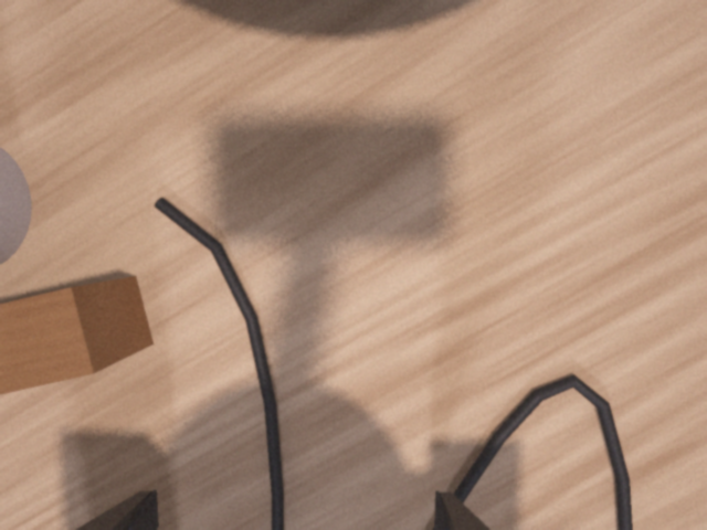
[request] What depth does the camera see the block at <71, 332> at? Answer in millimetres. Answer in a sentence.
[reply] Seen from the camera, the block at <71, 332> lies at a depth of 126 mm.
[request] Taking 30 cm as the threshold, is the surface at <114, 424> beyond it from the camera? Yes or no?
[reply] No
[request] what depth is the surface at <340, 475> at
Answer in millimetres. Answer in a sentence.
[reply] The distance from the camera to the surface at <340, 475> is 159 mm.
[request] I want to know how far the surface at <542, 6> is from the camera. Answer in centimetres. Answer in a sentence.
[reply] The surface at <542, 6> has a depth from the camera of 15 cm.
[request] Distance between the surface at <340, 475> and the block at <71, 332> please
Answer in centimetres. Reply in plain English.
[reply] Straight-line distance, the surface at <340, 475> to the block at <71, 332>: 9 cm.
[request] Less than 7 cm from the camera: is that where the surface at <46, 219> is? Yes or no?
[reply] No
